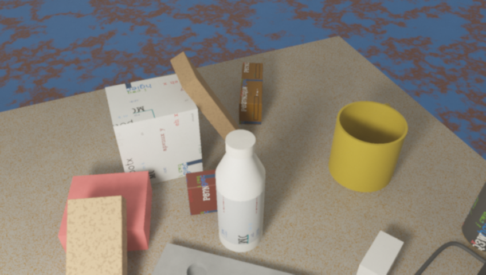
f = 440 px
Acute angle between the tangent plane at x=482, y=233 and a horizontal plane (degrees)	90
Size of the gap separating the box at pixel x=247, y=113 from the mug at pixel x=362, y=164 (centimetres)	12.3
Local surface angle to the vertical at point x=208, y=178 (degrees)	90
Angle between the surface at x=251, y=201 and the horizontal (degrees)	90
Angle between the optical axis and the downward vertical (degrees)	48
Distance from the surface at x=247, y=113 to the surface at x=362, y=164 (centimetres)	20.3
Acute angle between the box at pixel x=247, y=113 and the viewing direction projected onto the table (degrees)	3
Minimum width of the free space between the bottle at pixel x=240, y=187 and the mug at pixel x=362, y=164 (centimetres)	13.2
